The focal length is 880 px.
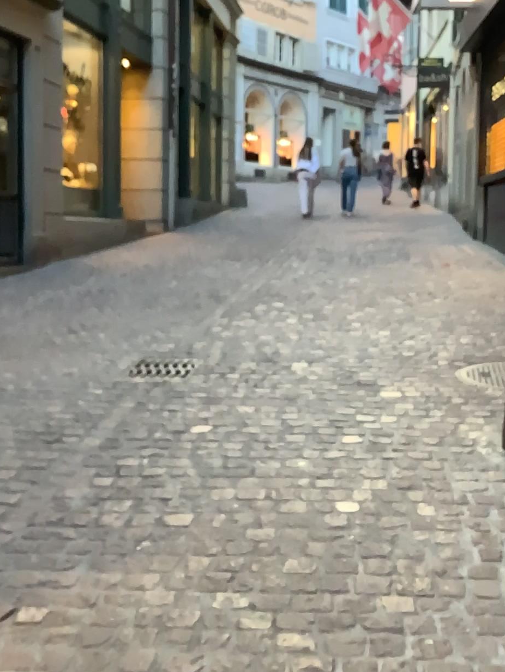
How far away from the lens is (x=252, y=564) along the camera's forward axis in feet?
8.69

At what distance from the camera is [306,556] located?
2.69m

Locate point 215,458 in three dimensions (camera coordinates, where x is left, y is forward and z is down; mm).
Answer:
(142, 3541, 481)

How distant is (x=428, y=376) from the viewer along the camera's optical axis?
4741 millimetres

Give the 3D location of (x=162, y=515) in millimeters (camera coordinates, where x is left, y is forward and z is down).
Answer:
(297, 3016, 597)

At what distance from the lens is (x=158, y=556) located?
107 inches

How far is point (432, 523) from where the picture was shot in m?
2.88

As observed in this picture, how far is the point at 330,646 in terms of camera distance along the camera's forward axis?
2.22m

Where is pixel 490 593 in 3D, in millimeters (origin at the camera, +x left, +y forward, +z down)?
(-654, 2449, 706)

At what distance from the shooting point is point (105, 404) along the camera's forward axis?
4.24 meters

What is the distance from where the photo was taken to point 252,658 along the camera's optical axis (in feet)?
7.14

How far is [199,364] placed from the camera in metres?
5.02

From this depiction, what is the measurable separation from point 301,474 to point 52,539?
954mm
